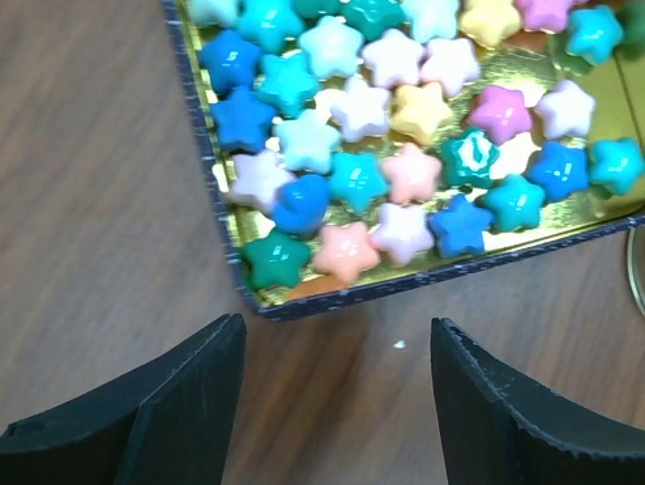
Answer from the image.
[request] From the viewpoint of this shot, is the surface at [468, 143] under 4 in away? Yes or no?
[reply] no
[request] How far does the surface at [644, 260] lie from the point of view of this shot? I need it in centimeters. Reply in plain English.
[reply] Relative to the camera, the surface at [644, 260] sits at a depth of 19.9 cm.
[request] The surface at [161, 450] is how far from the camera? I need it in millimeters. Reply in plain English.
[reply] Measured from the camera, the surface at [161, 450] is 88 mm away.
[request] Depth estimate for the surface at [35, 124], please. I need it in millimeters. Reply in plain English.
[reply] From the viewpoint of this photo, the surface at [35, 124] is 197 mm away.
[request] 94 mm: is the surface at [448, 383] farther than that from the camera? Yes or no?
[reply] yes
